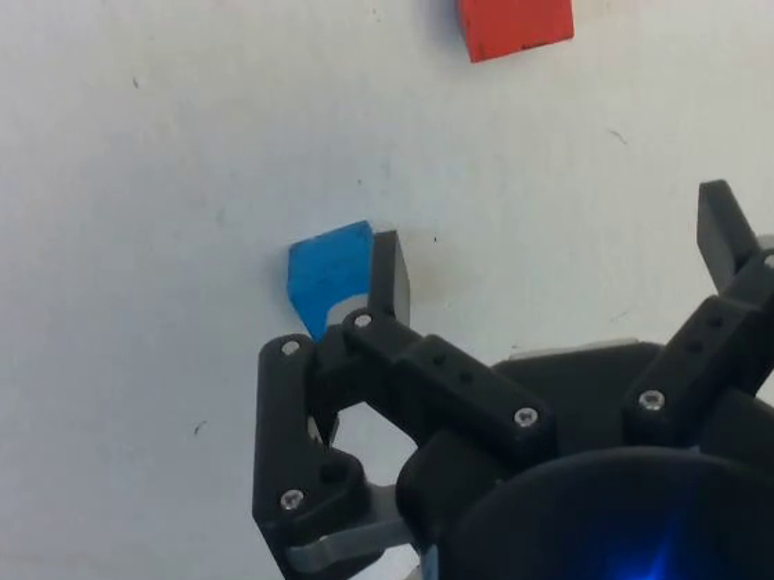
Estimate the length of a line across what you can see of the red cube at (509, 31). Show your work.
True size ≈ 5.1 cm
Edge pixels: (461, 31), (573, 31)
Apparent size = 573 - 461 = 112 px
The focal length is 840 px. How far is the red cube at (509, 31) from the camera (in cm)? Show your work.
Depth = focal length · true size / apparent size = 840 · 5.1 / 112 = 38.2 cm
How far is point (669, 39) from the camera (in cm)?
44.6
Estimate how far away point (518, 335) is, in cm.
56.4
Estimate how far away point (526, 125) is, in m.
0.467
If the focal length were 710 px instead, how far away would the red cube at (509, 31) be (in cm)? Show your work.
Depth = focal length · true size / apparent size = 710 · 5.1 / 112 = 32.3 cm
